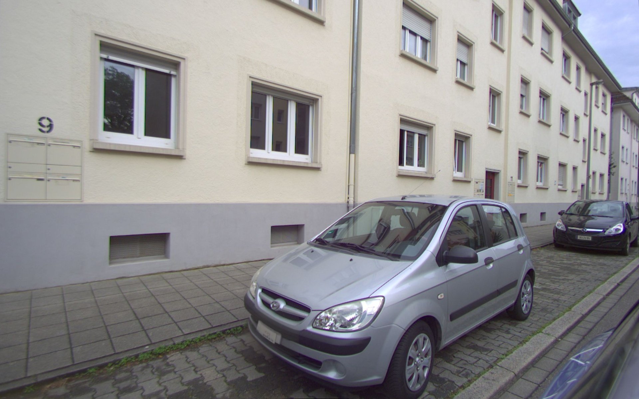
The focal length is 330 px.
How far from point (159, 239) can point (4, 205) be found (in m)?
1.90

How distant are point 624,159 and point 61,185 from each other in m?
42.8

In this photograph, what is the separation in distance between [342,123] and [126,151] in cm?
454

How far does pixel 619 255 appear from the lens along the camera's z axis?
28.5 ft

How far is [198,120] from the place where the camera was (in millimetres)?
5548

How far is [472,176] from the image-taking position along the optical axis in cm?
1176

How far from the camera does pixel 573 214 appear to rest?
988 centimetres

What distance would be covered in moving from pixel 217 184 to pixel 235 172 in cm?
40

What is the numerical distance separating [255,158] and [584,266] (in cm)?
739

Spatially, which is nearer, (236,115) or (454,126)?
(236,115)

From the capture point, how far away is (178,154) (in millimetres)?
5319

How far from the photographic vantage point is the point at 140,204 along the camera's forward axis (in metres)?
4.94

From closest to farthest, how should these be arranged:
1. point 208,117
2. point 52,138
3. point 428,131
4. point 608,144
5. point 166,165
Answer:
point 52,138 < point 166,165 < point 208,117 < point 428,131 < point 608,144

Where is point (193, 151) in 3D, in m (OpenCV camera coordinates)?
(-2.04, -0.71, 5.52)

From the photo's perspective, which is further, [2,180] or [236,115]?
[236,115]

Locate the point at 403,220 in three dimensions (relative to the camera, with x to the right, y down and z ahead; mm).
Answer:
(1159, 320, 4341)

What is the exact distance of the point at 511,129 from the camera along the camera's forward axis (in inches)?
527

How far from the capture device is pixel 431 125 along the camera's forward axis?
9.83 m

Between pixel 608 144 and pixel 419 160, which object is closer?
pixel 419 160

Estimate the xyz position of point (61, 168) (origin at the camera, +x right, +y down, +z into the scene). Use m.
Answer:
(-3.37, -0.35, 4.40)

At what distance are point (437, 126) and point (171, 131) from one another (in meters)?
7.50

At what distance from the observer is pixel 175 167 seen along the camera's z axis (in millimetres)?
5333

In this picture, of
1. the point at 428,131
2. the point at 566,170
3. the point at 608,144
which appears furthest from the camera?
the point at 608,144
